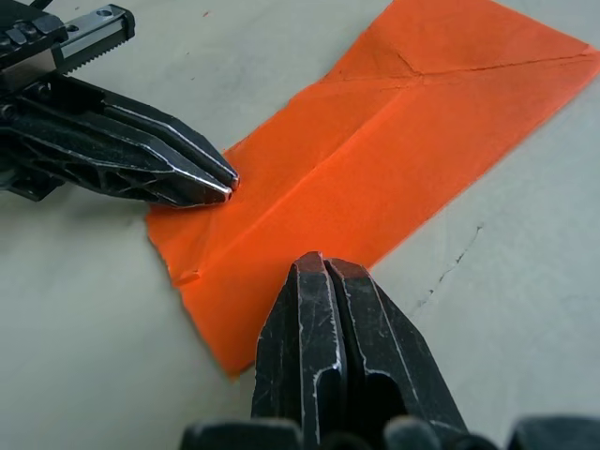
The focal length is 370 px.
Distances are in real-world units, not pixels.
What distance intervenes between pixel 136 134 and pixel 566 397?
0.140m

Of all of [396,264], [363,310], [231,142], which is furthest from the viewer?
[231,142]

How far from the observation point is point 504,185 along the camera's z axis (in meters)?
0.107

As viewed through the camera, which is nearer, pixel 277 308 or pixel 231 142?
pixel 277 308

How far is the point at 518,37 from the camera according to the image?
124 mm

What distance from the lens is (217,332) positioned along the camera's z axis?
0.366 ft

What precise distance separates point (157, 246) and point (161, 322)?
0.029m

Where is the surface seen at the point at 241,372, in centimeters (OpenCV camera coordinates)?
(-1.7, 4.3, 10.5)

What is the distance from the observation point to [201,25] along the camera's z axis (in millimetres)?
203

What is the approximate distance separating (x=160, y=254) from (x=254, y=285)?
0.043 meters

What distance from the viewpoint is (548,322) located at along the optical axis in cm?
9.1

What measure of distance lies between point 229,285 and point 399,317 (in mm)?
64

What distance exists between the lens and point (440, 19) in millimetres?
137

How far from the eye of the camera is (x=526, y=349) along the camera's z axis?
9.0cm

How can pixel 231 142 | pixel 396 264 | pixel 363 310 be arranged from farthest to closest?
1. pixel 231 142
2. pixel 396 264
3. pixel 363 310

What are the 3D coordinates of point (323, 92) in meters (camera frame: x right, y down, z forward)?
(0.009, -0.051, 0.144)

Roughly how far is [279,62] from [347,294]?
13.1 cm

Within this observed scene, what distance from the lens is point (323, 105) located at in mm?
140

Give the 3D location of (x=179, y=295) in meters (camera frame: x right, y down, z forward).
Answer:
(-0.042, 0.025, 0.125)

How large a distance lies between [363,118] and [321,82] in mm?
31

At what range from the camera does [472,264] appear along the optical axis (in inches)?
4.00

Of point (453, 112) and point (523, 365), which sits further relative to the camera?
point (453, 112)
